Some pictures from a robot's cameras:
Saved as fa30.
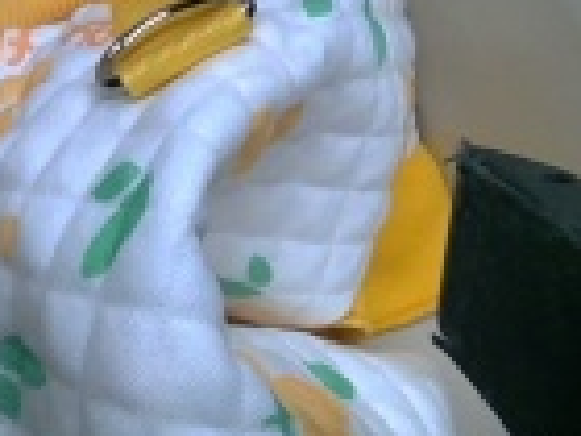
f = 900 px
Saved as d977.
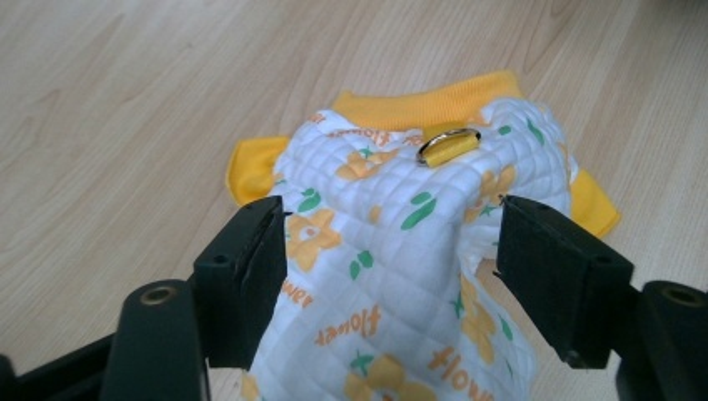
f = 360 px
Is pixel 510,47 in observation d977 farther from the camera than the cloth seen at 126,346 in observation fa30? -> Yes
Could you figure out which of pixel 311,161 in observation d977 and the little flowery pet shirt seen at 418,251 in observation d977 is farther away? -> Pixel 311,161 in observation d977
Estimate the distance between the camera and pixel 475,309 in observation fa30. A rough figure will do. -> 10 cm
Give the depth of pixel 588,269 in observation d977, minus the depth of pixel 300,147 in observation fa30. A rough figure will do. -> -9 cm
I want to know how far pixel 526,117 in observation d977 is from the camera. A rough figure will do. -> 16 cm
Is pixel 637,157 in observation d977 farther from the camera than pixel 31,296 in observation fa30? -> Yes
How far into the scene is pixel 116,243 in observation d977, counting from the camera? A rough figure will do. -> 21 cm
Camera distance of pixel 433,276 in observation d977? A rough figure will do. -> 12 cm
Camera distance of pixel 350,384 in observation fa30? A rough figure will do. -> 16 cm
